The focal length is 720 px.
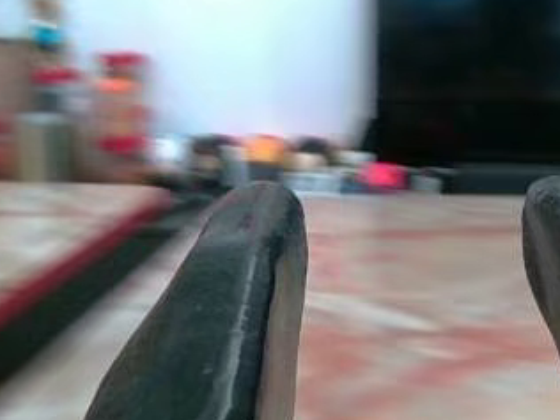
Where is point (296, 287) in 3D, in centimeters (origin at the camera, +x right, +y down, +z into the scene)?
(0.2, 0.9, 8.9)

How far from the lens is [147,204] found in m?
0.885

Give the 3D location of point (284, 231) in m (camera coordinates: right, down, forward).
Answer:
(0.000, 0.002, 0.084)

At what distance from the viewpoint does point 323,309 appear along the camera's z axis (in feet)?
1.671

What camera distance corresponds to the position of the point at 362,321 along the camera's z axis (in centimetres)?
48.5

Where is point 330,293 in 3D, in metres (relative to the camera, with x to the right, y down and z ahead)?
(0.037, 0.061, 0.539)

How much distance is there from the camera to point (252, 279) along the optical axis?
7.2 cm

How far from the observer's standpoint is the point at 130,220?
849 mm

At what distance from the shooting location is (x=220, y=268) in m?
0.073

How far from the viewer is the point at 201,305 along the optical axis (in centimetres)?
6.8

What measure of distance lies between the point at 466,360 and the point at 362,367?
2.46 inches

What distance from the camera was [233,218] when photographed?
85mm

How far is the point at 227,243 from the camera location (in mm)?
78
